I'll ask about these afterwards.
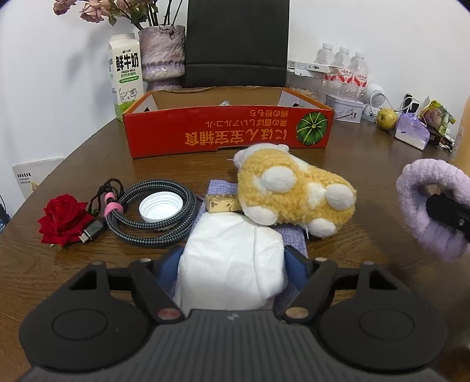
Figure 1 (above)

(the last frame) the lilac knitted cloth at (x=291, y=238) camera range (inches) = 7
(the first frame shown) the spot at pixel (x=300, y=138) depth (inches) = 13
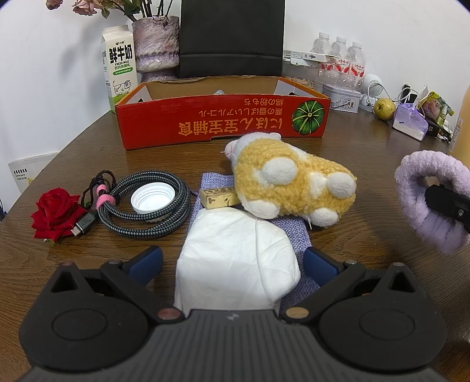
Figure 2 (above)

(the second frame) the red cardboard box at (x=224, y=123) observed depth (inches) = 12
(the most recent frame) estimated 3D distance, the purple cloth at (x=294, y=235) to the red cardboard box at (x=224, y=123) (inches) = 8
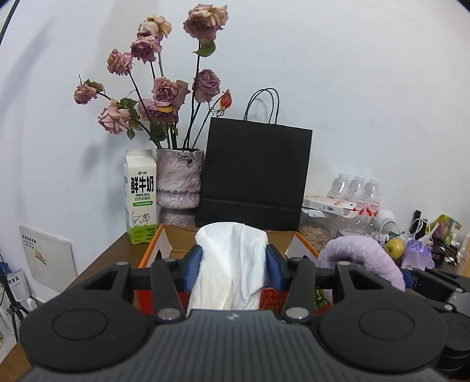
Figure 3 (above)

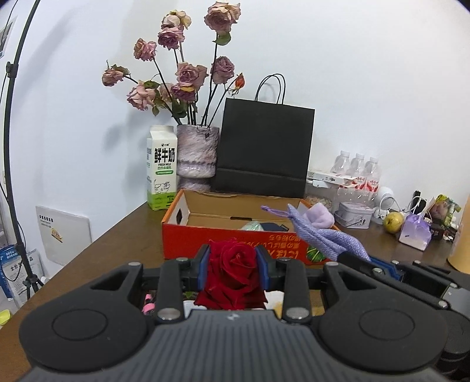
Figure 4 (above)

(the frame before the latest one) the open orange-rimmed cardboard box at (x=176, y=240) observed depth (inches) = 20
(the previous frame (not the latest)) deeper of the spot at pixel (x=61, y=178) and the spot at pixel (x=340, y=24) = spot at pixel (x=61, y=178)
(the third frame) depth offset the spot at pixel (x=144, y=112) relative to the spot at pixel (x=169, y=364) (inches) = 18
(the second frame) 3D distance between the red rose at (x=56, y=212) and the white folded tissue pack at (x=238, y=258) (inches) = 6
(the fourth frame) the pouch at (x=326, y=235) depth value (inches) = 7
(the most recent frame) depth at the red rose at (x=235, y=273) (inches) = 5
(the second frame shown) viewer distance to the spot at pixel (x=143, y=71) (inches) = 18
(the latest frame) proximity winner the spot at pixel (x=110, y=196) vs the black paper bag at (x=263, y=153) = black paper bag at (x=263, y=153)
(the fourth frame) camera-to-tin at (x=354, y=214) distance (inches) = 23
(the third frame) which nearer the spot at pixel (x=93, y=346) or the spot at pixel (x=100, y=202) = spot at pixel (x=93, y=346)
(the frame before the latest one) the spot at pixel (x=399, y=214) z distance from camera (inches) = 26
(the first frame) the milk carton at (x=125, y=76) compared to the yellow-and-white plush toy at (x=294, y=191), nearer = yellow-and-white plush toy
